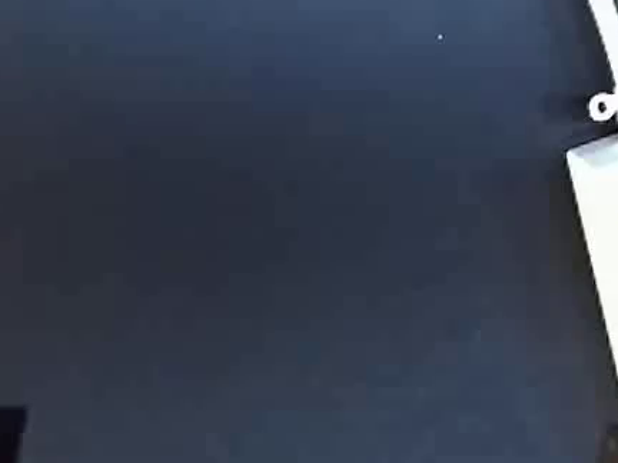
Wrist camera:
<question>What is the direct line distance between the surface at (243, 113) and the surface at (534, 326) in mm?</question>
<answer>As the crow flies, the surface at (243, 113) to the surface at (534, 326) is 210mm.</answer>
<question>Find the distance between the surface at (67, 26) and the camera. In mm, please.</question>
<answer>Measured from the camera, the surface at (67, 26) is 542mm away.</answer>
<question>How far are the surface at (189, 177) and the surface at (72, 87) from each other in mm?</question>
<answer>As the crow flies, the surface at (189, 177) to the surface at (72, 87) is 80mm.</answer>
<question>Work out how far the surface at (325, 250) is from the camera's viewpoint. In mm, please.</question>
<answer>From the viewpoint of this photo, the surface at (325, 250) is 599mm away.</answer>
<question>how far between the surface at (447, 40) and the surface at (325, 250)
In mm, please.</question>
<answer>The surface at (325, 250) lies at a distance from the surface at (447, 40) of about 127mm.</answer>
